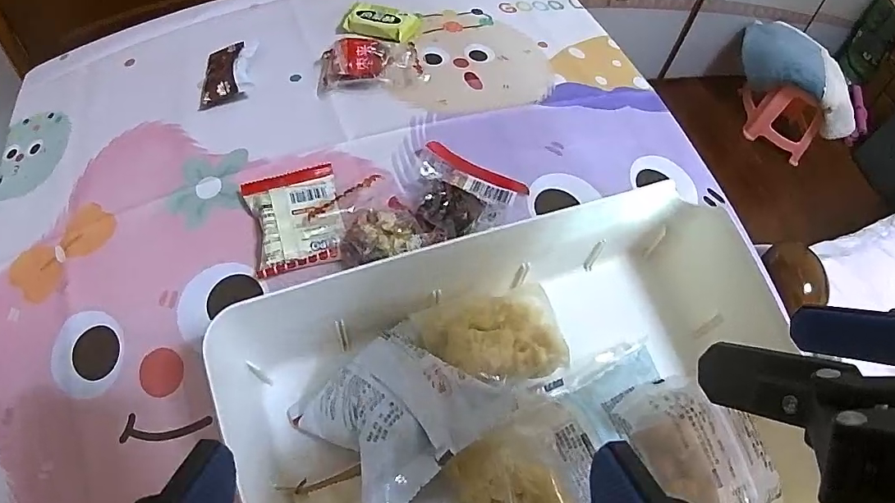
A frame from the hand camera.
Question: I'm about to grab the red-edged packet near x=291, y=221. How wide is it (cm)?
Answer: Roughly 6.3 cm.

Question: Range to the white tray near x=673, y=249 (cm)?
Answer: Approximately 32.6 cm.

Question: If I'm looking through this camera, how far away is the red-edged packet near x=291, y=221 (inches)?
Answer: I'd estimate 13.4 in.

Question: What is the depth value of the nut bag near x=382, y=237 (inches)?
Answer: 12.6 in from the camera.

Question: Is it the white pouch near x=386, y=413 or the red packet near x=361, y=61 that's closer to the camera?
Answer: The white pouch is closer to the camera.

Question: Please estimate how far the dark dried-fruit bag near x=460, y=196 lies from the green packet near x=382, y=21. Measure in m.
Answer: Straight line: 0.221 m.

